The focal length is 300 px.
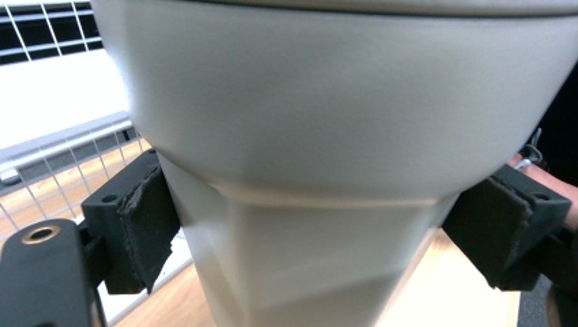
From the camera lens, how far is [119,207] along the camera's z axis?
0.219ft

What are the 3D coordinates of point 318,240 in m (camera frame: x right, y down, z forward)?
(0.006, 0.016, 0.063)

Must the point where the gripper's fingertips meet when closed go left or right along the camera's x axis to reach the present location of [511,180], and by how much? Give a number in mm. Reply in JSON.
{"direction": "right", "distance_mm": 47}

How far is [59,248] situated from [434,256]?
393 millimetres

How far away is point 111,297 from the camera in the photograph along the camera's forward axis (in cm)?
28.6

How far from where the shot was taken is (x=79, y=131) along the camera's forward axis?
0.191 meters

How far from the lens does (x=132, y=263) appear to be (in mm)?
72

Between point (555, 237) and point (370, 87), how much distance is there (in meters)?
0.064

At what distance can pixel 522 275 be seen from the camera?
2.95 inches

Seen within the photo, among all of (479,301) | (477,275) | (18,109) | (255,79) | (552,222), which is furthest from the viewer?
(477,275)

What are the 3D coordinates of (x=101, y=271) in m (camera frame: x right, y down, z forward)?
(-0.044, 0.025, 0.069)

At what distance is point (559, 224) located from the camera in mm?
69

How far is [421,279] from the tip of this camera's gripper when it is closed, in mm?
299

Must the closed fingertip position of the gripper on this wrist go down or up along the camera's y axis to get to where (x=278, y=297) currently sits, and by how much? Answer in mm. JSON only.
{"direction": "down", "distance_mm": 31}

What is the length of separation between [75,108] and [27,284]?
192 millimetres

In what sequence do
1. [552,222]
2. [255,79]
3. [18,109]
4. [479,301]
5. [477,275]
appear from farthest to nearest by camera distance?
[477,275], [479,301], [18,109], [552,222], [255,79]

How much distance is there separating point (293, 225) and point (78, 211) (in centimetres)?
43.0

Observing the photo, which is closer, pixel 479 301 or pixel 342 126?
pixel 342 126

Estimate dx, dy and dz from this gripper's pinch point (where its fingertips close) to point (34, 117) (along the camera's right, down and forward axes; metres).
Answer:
(-0.174, -0.032, 0.078)

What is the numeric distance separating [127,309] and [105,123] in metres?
0.193

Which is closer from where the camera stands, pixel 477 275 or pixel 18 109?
pixel 18 109

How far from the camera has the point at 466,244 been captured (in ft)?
0.273

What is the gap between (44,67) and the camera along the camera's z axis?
0.855ft

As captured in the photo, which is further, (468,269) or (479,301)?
(468,269)

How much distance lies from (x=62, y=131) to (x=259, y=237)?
0.601ft

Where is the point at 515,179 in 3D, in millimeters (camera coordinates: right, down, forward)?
(59, 4, 76)

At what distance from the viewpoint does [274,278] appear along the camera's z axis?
70mm
